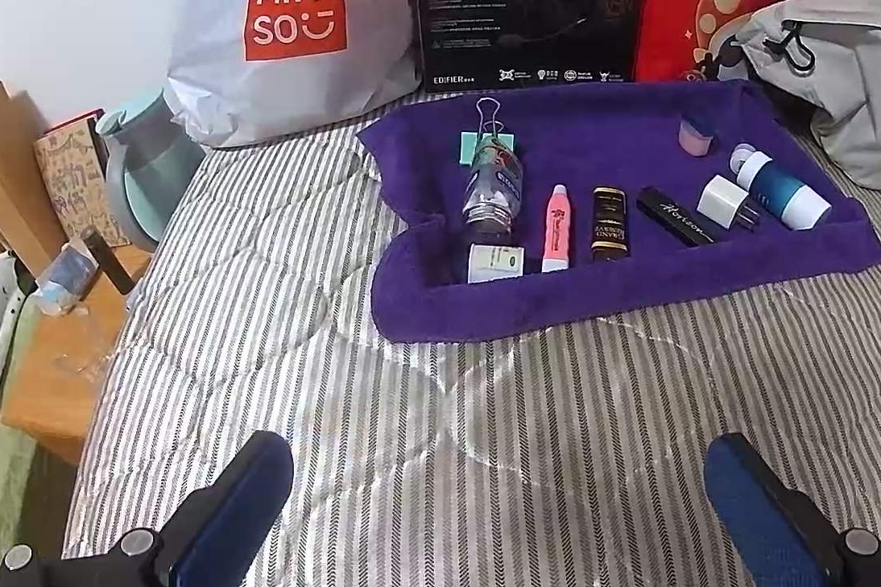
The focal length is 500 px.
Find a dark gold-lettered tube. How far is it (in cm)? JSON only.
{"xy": [610, 224], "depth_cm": 32.1}
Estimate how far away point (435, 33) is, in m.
0.411
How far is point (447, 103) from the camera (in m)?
0.384
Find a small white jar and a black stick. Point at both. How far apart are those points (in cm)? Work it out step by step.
Small white jar: pixel (497, 264), depth ≈ 27.8 cm
Black stick: pixel (678, 217), depth ≈ 32.4 cm
Difference across the image ≈ 13.0 cm
Depth difference = 32.4 − 27.8 = 4.6 cm
Straight-line distance = √(difference across the image² + depth difference²) = √(13.0² + 4.6²) = 13.8 cm
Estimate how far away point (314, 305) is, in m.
0.303
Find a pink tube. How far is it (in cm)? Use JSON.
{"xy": [557, 228], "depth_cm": 31.6}
